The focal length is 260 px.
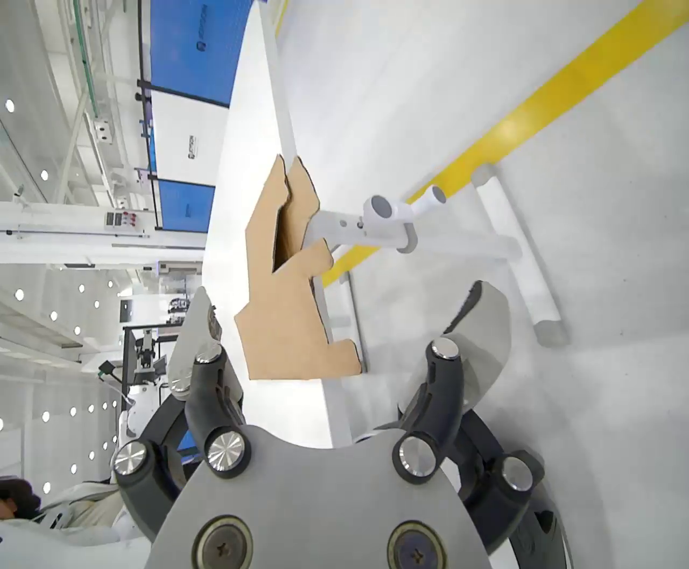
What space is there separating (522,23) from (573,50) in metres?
0.187

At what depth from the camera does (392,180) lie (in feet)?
3.599

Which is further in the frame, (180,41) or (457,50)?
(180,41)

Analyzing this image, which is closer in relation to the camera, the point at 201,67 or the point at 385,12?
the point at 385,12

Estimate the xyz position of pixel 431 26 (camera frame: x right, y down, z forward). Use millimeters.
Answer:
(364, -911, 860)

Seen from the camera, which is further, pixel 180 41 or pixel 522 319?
pixel 180 41

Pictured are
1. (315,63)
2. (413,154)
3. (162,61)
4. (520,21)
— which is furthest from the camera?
(162,61)

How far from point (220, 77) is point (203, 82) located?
19.4 centimetres

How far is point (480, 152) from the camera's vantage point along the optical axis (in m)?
0.734

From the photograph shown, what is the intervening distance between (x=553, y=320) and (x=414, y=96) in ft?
3.002

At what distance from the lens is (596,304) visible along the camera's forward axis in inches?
19.87

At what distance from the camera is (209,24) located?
2.150 m

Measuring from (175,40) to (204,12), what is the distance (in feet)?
1.265

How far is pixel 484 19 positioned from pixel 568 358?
3.187ft

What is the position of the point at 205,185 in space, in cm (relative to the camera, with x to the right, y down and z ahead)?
(-186.8, -136.9, 378.3)

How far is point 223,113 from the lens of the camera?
2949 millimetres

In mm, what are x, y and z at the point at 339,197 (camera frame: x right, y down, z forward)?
(43, -465, 1483)

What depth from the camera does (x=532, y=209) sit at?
615 millimetres

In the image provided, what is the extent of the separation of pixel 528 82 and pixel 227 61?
9.607ft

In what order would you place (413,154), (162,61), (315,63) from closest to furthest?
(413,154), (315,63), (162,61)

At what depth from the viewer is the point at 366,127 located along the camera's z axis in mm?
1232

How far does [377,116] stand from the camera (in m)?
1.161

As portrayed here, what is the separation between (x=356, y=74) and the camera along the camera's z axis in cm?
128.1
